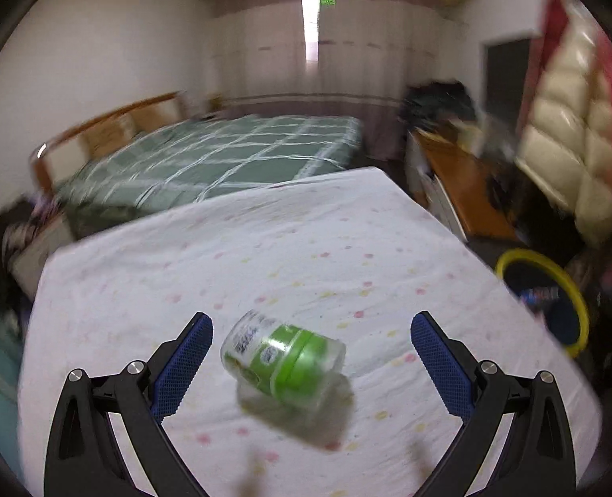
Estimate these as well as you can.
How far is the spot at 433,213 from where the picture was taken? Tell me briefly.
Looks like 1.010 meters.
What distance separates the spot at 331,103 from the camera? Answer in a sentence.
I'd say 2.594 meters.
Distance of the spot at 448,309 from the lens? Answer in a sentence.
I'd estimate 0.203 meters.
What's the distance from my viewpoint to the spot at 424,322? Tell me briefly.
Around 0.095 meters.
